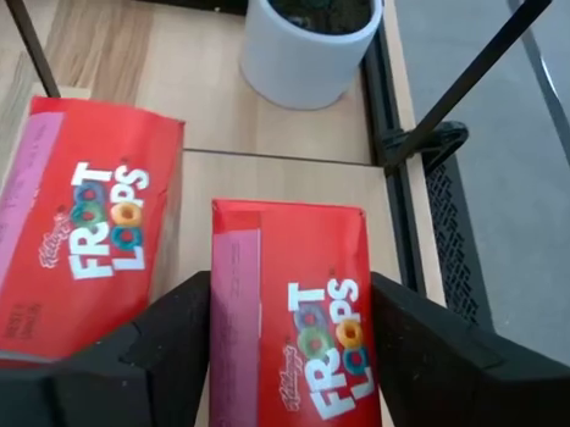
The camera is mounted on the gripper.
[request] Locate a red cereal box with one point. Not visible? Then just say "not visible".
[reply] column 303, row 330
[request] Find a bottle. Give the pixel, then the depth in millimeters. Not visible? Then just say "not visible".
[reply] not visible
